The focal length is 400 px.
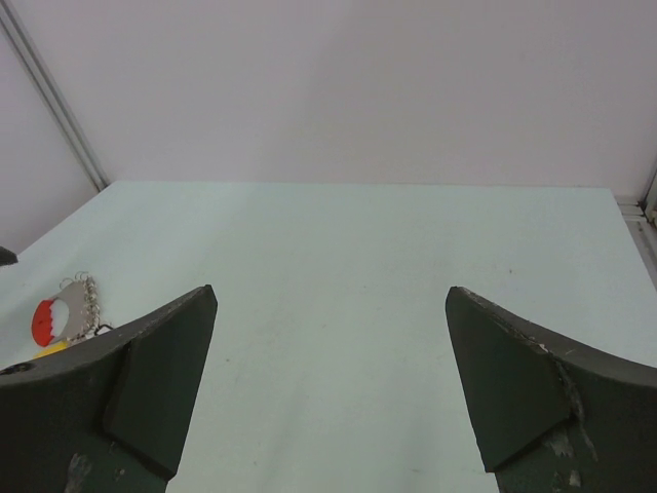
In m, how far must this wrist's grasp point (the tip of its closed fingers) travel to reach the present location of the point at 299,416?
0.340

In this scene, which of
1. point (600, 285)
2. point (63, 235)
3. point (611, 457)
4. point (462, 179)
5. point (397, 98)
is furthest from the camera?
point (63, 235)

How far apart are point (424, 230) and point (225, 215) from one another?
1.277 ft

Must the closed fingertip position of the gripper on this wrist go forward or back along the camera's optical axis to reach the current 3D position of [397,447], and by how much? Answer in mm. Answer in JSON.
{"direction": "forward", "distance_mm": 252}

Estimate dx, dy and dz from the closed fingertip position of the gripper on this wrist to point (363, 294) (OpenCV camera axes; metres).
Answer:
(0.045, 0.047, 0.422)

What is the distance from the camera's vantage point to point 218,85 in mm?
773

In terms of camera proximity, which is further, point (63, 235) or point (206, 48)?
point (63, 235)

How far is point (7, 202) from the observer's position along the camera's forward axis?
0.836 metres

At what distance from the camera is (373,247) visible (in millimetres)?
650

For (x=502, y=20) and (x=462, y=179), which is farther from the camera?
(x=462, y=179)

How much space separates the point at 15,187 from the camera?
2.786 feet

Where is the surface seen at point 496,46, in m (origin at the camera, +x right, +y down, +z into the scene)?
(0.246, -0.305, 0.600)

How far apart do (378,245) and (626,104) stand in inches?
16.99

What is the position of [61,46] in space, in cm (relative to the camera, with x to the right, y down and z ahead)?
(-55.8, -41.5, 81.4)

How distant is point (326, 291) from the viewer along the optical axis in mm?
589

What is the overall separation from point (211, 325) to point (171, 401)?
38mm

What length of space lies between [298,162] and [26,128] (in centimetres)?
59.8

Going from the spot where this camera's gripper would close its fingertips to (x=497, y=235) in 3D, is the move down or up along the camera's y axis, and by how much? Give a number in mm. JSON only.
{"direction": "up", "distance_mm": 38}

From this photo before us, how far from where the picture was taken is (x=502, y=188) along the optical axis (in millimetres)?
725

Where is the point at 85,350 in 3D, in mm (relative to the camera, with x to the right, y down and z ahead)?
(-54, 22, 87)

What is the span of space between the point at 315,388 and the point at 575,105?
1.892 ft

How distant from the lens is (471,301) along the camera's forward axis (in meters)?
0.124

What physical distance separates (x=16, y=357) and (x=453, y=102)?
775 mm

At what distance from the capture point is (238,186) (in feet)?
2.895

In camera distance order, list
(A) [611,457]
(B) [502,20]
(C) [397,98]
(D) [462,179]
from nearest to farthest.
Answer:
1. (A) [611,457]
2. (B) [502,20]
3. (C) [397,98]
4. (D) [462,179]

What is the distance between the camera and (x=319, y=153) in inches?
31.73

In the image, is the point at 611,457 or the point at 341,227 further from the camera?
the point at 341,227
